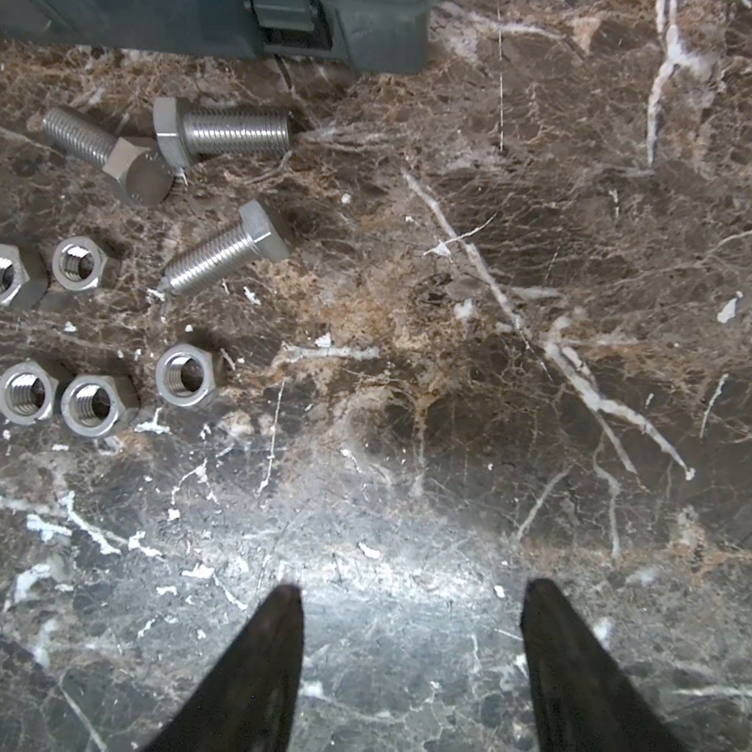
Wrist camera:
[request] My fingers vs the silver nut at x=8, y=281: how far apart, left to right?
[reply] left 0.177m
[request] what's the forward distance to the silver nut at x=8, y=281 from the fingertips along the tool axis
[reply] approximately 0.122m
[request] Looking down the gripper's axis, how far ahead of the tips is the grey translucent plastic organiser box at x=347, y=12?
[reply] approximately 0.122m
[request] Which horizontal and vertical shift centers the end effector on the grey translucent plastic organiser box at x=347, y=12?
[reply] left 0.024m, up 0.117m
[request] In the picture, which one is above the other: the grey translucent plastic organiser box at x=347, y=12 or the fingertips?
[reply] the grey translucent plastic organiser box at x=347, y=12
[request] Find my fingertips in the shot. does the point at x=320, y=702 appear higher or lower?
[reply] lower
